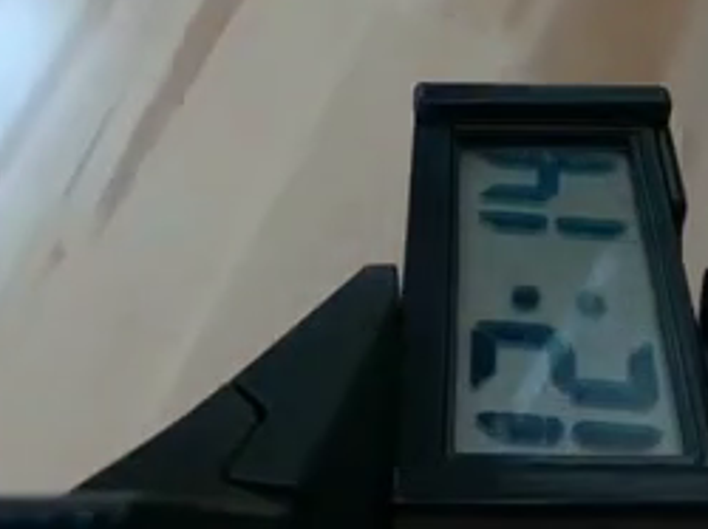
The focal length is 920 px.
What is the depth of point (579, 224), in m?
0.108
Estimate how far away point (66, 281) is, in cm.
25.4
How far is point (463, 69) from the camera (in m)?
0.260
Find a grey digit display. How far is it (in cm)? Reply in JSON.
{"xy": [564, 391], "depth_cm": 9.1}
